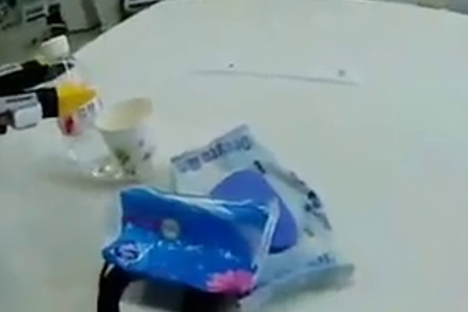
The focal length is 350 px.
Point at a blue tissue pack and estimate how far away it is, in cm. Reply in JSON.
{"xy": [205, 243], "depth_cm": 28.3}
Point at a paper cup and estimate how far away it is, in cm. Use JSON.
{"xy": [112, 116], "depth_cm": 39.1}
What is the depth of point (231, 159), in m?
0.394
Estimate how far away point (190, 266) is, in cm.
26.9
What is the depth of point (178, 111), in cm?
52.0
